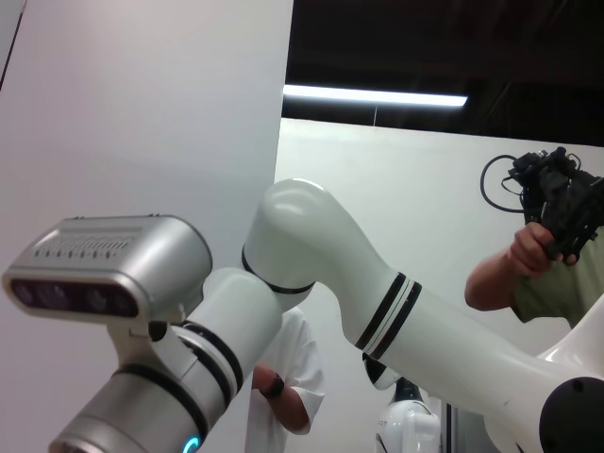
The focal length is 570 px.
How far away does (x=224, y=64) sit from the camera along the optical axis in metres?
0.865

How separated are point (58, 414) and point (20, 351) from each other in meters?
0.091

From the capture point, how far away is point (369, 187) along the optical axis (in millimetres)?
3208

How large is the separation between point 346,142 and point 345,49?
1.236m

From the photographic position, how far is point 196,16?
89.0 cm

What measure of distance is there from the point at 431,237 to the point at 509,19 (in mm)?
1559

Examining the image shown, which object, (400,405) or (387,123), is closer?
(400,405)

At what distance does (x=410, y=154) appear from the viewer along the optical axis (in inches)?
130.87

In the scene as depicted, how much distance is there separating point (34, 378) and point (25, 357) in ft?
0.094

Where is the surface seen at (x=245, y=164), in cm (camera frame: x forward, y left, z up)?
(81.5, 7.0, 9.1)

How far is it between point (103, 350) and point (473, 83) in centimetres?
403.1

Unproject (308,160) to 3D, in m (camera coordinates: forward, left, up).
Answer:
(3.233, -0.073, 0.384)

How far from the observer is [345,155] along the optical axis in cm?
327.5

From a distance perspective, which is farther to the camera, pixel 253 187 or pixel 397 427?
pixel 397 427

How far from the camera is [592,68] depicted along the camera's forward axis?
3.698 meters

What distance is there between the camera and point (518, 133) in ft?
13.644

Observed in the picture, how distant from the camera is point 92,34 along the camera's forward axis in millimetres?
861

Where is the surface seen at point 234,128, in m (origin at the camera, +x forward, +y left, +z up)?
(0.832, 0.088, 0.145)

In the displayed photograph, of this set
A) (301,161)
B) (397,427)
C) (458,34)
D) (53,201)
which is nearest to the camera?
(53,201)

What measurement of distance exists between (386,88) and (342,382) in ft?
8.516

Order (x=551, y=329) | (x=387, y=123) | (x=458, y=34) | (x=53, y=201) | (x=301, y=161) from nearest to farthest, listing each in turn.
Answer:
(x=53, y=201) < (x=551, y=329) < (x=301, y=161) < (x=458, y=34) < (x=387, y=123)

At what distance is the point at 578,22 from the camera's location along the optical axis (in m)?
3.558

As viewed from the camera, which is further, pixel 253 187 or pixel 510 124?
pixel 510 124
